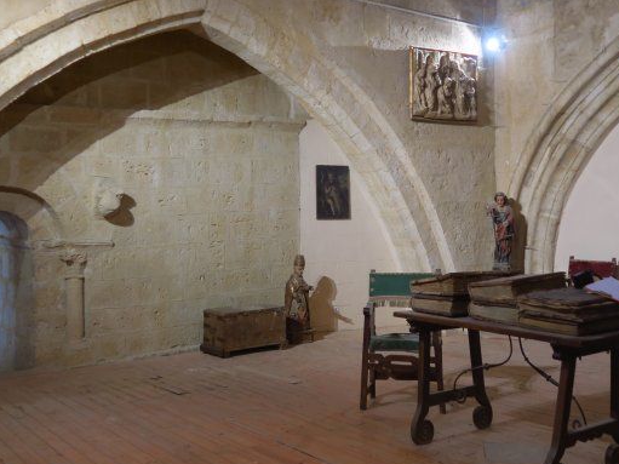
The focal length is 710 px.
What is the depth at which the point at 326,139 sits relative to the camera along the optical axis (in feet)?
24.7

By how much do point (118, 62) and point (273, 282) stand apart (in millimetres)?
2603

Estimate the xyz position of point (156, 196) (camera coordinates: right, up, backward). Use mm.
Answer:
(-1391, 322, -6476)

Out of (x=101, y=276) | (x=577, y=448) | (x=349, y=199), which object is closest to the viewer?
(x=577, y=448)

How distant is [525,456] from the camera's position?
3615 millimetres

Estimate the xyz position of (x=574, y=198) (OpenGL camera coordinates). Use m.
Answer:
(2.64, 0.34, -7.14)

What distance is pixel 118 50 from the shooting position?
6214mm

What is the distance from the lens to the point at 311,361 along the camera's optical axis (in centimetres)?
605

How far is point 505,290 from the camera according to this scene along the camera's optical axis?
3.26 m

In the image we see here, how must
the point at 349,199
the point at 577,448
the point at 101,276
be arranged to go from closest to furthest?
1. the point at 577,448
2. the point at 101,276
3. the point at 349,199

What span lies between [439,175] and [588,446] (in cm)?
377

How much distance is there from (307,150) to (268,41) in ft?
5.19

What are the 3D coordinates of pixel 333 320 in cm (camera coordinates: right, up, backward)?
(25, -92, -752)

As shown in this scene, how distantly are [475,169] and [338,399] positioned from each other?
354cm

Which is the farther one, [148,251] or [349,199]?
[349,199]

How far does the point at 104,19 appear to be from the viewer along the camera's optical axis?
17.2 feet

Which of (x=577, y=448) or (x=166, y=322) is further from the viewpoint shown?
(x=166, y=322)

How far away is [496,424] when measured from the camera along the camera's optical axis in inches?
162

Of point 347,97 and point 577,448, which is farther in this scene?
point 347,97

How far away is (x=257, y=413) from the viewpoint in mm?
4488

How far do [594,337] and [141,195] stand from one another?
4.39 meters

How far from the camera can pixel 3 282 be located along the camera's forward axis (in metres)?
6.33

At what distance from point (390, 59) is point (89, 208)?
314 centimetres
